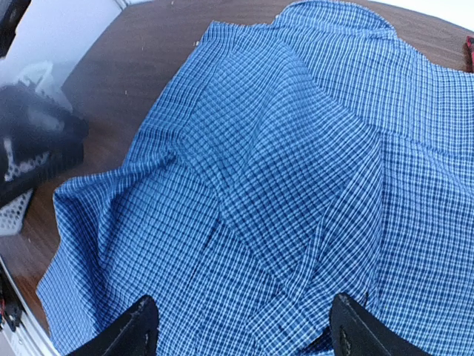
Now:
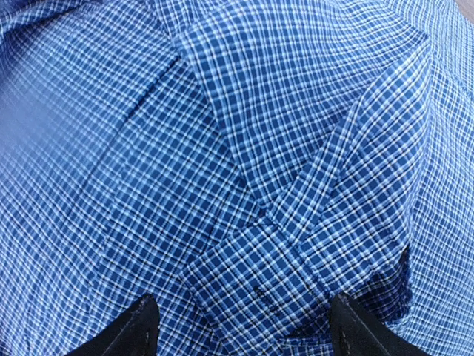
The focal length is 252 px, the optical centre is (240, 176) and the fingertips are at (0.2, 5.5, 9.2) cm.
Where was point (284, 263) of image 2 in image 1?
[292, 312]
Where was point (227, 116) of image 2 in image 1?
[253, 246]
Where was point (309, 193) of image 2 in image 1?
[302, 275]
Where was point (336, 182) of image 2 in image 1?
[318, 267]
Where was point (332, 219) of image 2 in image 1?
[315, 287]
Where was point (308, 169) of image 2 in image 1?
[301, 263]
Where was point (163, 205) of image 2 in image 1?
[231, 292]
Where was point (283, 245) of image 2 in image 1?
[291, 303]
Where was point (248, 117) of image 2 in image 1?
[265, 243]
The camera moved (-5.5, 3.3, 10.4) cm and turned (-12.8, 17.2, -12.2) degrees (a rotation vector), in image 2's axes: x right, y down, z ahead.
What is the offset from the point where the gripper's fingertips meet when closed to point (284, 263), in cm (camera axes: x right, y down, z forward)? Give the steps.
Match in image 1: (292, 312)
Lens distortion: significant, but it mostly cancels in the depth
Without the rotation = (292, 312) rotated by (12.8, -17.2, 12.2) degrees = (193, 245)
Parallax in x = 193 - 284 = -91 px
Pixels from centre = 193 - 240 = -47 px
Depth = (focal length × move right - pixels from centre × move ahead) / parallax = (252 × (-5.5) - (-47) × 10.4) / (-91) = (-1386 - (-488.8)) / (-91) = -897.2 / (-91) = 9.9 cm
Right of the camera ≈ 1.8 cm
Down from the camera ≈ 3.6 cm
From the fingertips = (right, down, depth) - fingertips = (1.8, 3.6, 9.9) - (0.2, 5.5, 9.2) = (1.6, -1.9, 0.7) cm
Would closing now pinch that exact spot? maybe
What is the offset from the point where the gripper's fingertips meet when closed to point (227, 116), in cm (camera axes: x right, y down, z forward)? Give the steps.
Match in image 1: (253, 246)
Lens distortion: small
Without the rotation = (253, 246) rotated by (12.8, -17.2, 12.2) degrees = (168, 182)
Parallax in y = 182 - 116 = 66 px
Pixels from centre = 182 - 176 = 6 px
Depth = (focal length × move down - pixels from centre × move ahead) / parallax = (252 × 3.3 - 6 × 10.4) / 66 = (831.6 - 62.4) / 66 = 769.2 / 66 = 11.7 cm
Right of the camera = (x - centre x) × depth / focal length = (227 - 240) × 11.7 / 252 = -0.6 cm
Down from the camera = (y - centre y) × depth / focal length = (116 - 176) × 11.7 / 252 = -2.8 cm
From the fingertips = (right, down, depth) - fingertips = (-0.6, -2.8, 11.7) - (0.2, 5.5, 9.2) = (-0.8, -8.3, 2.5) cm
Would closing now pinch that exact spot? no
